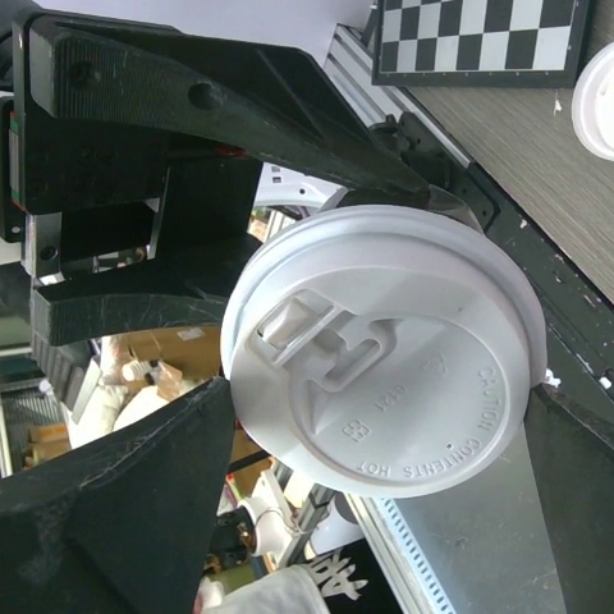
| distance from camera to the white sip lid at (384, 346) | 0.14 m |
